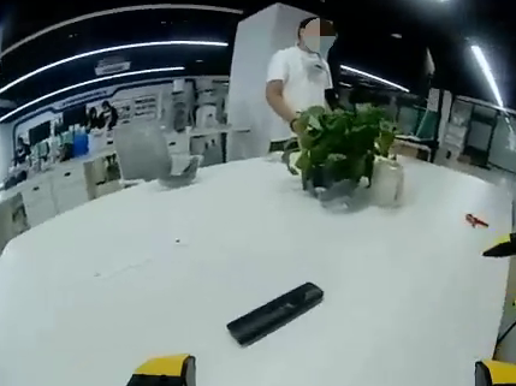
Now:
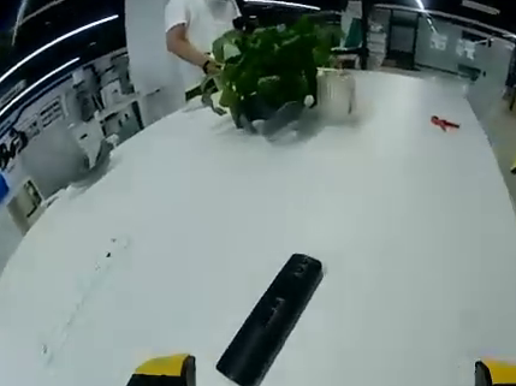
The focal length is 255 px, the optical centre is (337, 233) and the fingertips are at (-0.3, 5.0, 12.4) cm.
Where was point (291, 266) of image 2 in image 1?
[303, 288]
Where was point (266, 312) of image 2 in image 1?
[273, 307]
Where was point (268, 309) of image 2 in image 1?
[276, 306]
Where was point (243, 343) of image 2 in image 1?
[250, 319]
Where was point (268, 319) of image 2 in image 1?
[273, 311]
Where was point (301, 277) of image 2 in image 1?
[307, 296]
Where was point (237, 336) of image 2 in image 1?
[248, 314]
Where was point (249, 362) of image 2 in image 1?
[251, 331]
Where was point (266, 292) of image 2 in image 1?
[279, 297]
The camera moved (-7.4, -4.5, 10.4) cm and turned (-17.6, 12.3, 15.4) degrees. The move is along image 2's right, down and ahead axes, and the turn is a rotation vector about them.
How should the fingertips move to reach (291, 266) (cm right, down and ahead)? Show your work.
Same point in image 1: (303, 288)
Lens distortion: small
Corrected for the turn = (303, 288) rotated by (17.6, -12.3, -15.4) degrees = (253, 225)
Shift in y = 225 - 266 = -41 px
Pixels from centre = 225 - 233 = -8 px
Depth = (focal length * move down - pixels from centre * move ahead) / shift = (255 * (-4.5) - (-8) * 10.4) / (-41) = (-1147.5 - (-83.2)) / (-41) = -1064.3 / (-41) = 26.0 cm
Right of the camera = (x - centre x) * depth / focal length = (291 - 337) * 26.0 / 255 = -4.7 cm
Down from the camera = (y - centre y) * depth / focal length = (266 - 233) * 26.0 / 255 = 3.4 cm
Offset = (right, down, depth) - fingertips = (-4.7, 3.4, 26.0) - (-0.3, 5.0, 12.4) = (-4.4, -1.6, 13.6) cm
Is that point where the fingertips would close? no
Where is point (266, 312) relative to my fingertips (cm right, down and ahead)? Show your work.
Same point in image 1: (273, 307)
Lens distortion: small
Corrected for the turn = (273, 307) rotated by (17.6, -12.3, -15.4) degrees = (229, 252)
Shift in y = 252 - 312 = -60 px
Pixels from centre = 252 - 233 = 19 px
Depth = (focal length * move down - pixels from centre * move ahead) / shift = (255 * (-4.5) - 19 * 10.4) / (-60) = (-1147.5 - 197.6) / (-60) = -1345.1 / (-60) = 22.4 cm
Right of the camera: about -6.7 cm
Down from the camera: about 7.4 cm
Offset = (right, down, depth) - fingertips = (-6.7, 7.4, 22.4) - (-0.3, 5.0, 12.4) = (-6.4, 2.4, 10.0) cm
Is that point where the fingertips would close? no
